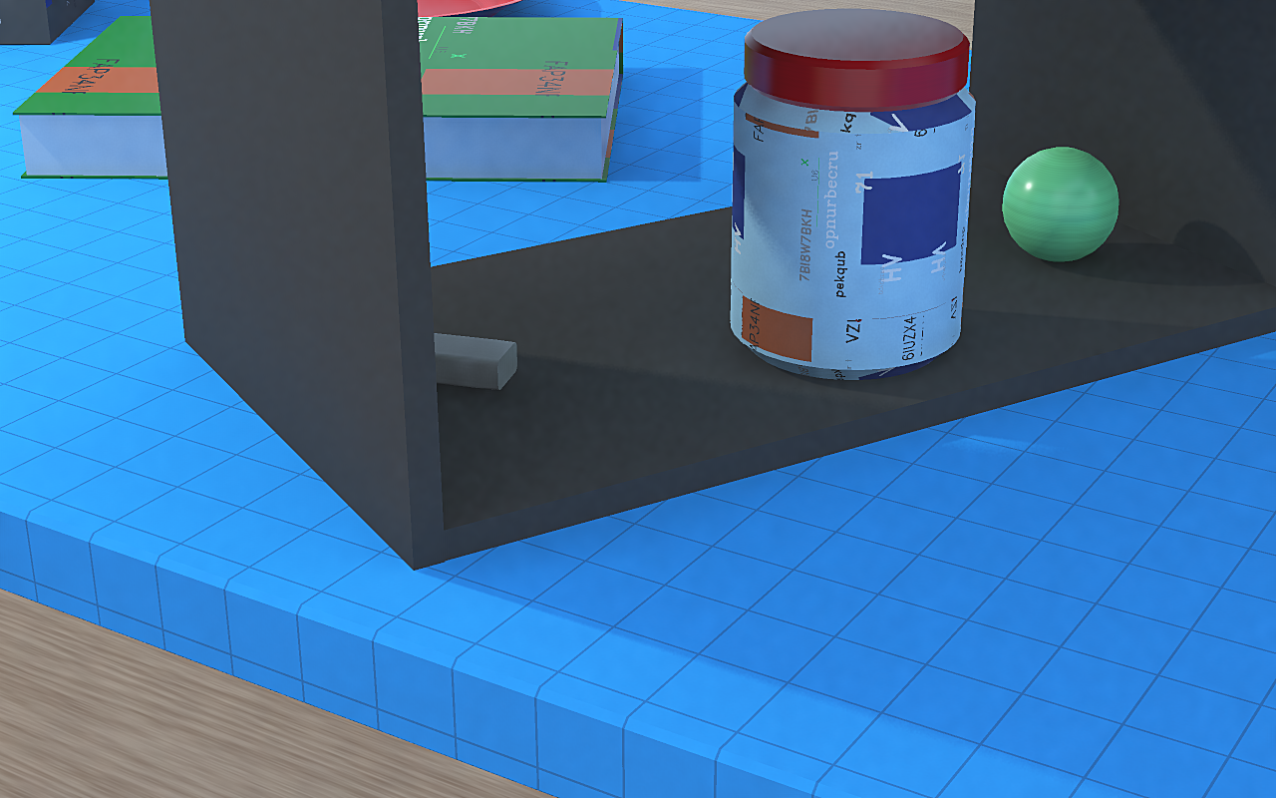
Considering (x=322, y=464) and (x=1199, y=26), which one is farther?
(x=1199, y=26)

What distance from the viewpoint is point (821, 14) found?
0.623 metres

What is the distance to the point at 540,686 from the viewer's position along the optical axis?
476 mm

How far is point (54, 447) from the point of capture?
0.596 meters

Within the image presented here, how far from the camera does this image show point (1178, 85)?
70.4cm

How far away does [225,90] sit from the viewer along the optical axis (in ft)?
1.890

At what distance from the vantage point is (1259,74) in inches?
26.43

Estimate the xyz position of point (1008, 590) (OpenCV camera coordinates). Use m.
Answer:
(0.095, 0.049, 0.516)

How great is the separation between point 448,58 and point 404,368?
1.357ft

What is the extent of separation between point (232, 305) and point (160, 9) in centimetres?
9.3

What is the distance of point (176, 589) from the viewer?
53.3cm

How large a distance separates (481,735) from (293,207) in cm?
15.6

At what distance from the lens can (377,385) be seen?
0.521 meters

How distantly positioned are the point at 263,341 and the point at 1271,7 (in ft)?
1.127

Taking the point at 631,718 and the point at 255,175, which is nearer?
the point at 631,718

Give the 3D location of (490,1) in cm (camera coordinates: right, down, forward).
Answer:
(-7.9, -21.3, 107.9)

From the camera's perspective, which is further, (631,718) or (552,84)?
(552,84)

